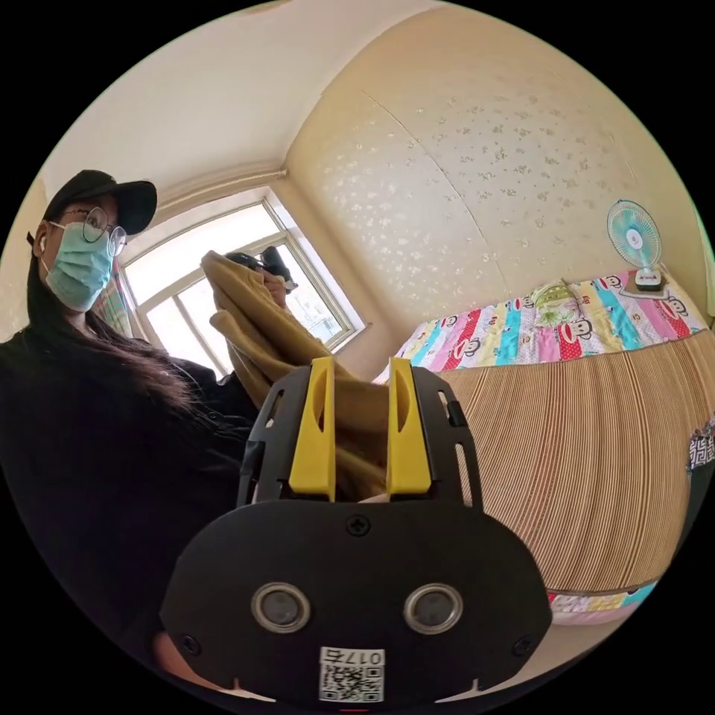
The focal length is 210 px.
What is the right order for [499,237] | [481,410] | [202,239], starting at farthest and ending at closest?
1. [202,239]
2. [499,237]
3. [481,410]

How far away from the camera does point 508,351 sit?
3.451ft

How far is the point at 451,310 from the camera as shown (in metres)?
1.94

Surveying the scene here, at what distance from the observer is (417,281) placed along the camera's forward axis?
200.4cm

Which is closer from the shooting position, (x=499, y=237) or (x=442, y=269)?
(x=499, y=237)

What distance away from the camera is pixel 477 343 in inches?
51.75

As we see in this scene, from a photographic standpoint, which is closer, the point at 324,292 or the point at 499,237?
the point at 499,237

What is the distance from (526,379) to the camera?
2.666ft

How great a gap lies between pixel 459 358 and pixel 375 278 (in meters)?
1.46

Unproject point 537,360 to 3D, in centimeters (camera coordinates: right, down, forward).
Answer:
(94.2, -1.9, 85.2)

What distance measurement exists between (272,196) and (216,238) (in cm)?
84.9

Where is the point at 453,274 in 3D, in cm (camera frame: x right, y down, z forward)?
(88.5, -81.9, 170.4)

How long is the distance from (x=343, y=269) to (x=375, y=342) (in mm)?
965

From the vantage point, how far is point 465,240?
1.42 m

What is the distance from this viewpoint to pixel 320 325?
237.8 centimetres

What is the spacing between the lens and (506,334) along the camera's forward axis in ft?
3.90

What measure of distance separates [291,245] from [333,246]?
511 mm

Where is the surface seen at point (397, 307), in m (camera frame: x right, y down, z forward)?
(0.479, -0.670, 2.404)

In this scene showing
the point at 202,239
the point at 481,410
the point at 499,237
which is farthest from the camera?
the point at 202,239

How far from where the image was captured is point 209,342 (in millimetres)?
1740

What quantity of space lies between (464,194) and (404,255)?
2.734 feet

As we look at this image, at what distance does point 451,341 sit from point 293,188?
2595 mm

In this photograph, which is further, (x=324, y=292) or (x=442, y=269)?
(x=324, y=292)
